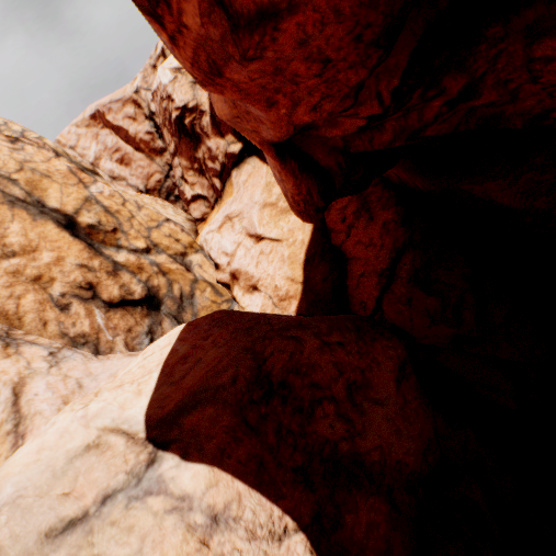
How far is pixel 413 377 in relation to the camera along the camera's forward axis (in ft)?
14.3

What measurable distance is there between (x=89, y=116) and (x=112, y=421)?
4091 cm

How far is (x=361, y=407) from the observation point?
3.77 meters

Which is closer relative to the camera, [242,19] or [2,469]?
[2,469]

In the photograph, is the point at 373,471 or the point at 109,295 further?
the point at 109,295

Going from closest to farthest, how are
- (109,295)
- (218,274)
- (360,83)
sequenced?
(360,83)
(109,295)
(218,274)

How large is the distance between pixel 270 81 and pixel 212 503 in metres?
4.82

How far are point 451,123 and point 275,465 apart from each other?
20.9ft

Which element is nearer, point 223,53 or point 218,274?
point 223,53

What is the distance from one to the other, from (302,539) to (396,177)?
15.5m

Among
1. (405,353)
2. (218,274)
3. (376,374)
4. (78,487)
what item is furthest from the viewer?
(218,274)

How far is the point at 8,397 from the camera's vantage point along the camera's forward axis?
24.5ft

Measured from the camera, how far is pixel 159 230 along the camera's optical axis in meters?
20.1

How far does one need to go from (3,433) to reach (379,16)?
957 cm

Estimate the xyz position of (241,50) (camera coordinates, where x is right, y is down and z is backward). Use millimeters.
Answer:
(-358, -2145, -3520)

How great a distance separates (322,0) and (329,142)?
5659 millimetres

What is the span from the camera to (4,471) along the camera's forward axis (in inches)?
92.4

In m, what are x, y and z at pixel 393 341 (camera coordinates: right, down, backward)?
(1.37, 0.78, -4.26)

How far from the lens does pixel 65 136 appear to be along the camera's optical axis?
36.9m

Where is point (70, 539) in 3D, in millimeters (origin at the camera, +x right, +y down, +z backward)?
(-1373, 1732, -2104)

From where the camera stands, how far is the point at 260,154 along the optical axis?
21.9 metres

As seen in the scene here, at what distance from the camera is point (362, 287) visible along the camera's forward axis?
58.8 ft

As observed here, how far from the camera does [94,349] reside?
1374cm
